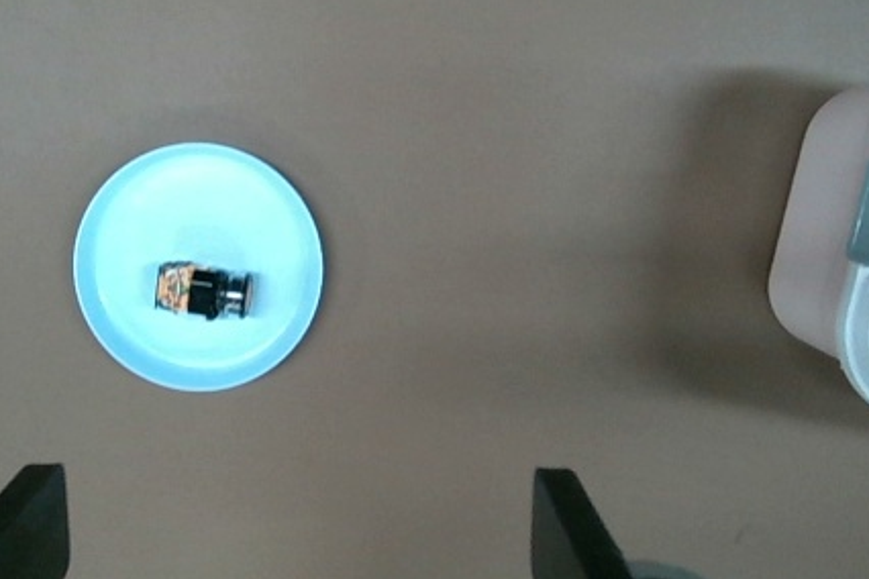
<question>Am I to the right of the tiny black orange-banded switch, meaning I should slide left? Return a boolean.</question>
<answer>True</answer>
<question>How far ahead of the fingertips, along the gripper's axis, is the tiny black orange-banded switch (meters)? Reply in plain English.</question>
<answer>Still 0.409 m.</answer>
